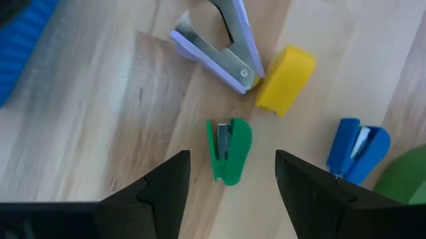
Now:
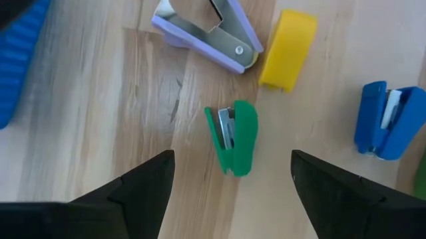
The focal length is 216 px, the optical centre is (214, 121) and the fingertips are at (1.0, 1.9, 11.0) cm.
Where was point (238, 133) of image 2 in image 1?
[233, 148]
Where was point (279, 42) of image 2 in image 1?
[281, 74]
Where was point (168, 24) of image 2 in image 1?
[184, 40]
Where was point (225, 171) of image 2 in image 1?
[216, 179]
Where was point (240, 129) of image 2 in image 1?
[235, 144]
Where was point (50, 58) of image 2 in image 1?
[55, 47]
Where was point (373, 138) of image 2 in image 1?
[342, 164]
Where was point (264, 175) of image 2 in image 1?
[248, 185]
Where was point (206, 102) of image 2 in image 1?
[206, 113]
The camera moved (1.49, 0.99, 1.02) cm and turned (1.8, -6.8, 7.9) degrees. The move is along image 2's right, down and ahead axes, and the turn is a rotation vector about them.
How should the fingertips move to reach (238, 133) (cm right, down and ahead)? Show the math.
Match in image 1: (233, 148)
Lens distortion: small
Corrected for the turn = (233, 148) rotated by (-1.8, 6.8, -7.9) degrees = (263, 151)
Disparity in x = 263 − 238 = 25 px
Pixels from centre = 263 − 214 = 49 px
Depth = (focal length × move right − pixels from centre × move ahead) ÷ disparity = (216 × 1.49 − 49 × 1.02) ÷ 25 = (321.84 − 49.98) ÷ 25 = 271.86 ÷ 25 = 10.9 cm
Right of the camera = (x − centre x) × depth ÷ focal length = (238 − 214) × 10.9 ÷ 216 = 1.2 cm
Down from the camera = (y − centre y) × depth ÷ focal length = (133 − 121) × 10.9 ÷ 216 = 0.6 cm
Offset = (right, down, depth) − fingertips = (1.2, 0.6, 10.9) − (1.0, 1.9, 11.0) = (0.2, -1.3, -0.1) cm
Between the fingers? maybe
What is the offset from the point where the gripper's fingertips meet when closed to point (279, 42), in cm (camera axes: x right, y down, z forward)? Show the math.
Match in image 1: (281, 74)
Lens distortion: small
Corrected for the turn = (281, 74) rotated by (-1.8, 6.8, -7.9) degrees = (303, 68)
Disparity in y = 68 − 42 = 26 px
Pixels from centre = 68 − 121 = -53 px
Depth = (focal length × move down − pixels from centre × move ahead) ÷ disparity = (216 × 0.99 − (-53) × 1.02) ÷ 26 = (213.84 − (-54.06)) ÷ 26 = 267.9 ÷ 26 = 10.3 cm
Right of the camera = (x − centre x) × depth ÷ focal length = (279 − 214) × 10.3 ÷ 216 = 3.1 cm
Down from the camera = (y − centre y) × depth ÷ focal length = (42 − 121) × 10.3 ÷ 216 = -3.8 cm
Offset = (right, down, depth) − fingertips = (3.1, -3.8, 10.3) − (1.0, 1.9, 11.0) = (2.1, -5.7, -0.7) cm
Between the fingers? no
